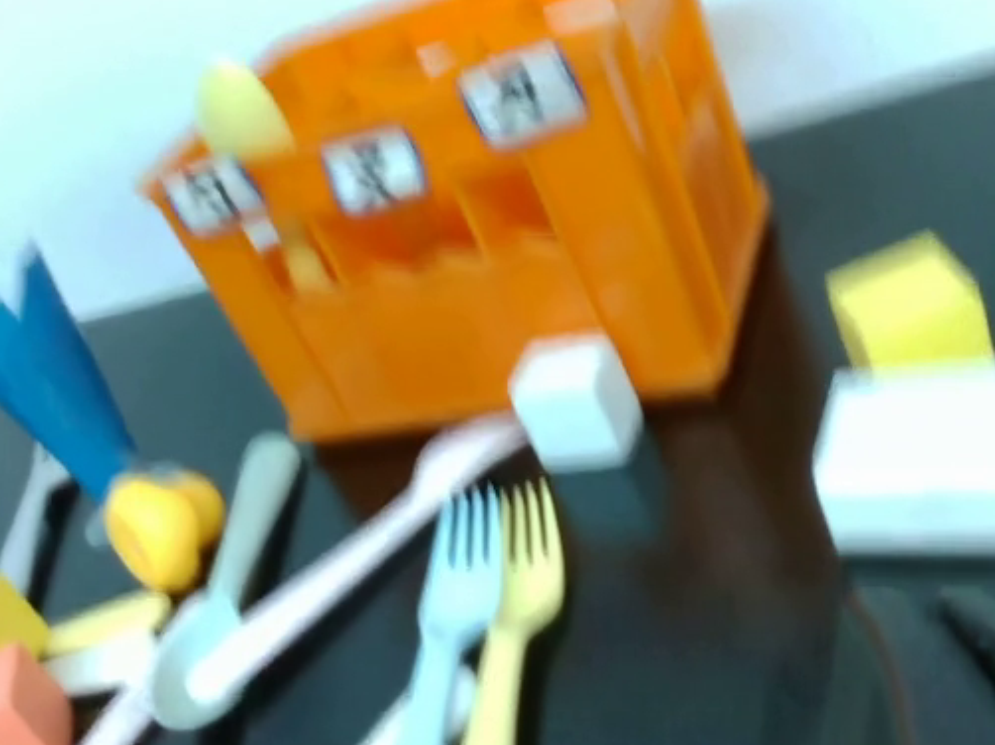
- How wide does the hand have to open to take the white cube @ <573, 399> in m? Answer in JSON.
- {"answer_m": 0.047}
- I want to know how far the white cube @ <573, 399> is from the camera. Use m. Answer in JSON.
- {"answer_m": 0.429}
